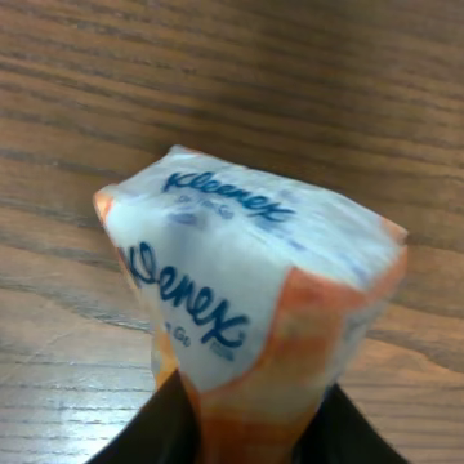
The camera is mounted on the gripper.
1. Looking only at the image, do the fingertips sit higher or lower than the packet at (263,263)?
Lower
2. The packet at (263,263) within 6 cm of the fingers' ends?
Yes
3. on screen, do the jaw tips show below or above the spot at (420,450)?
Above
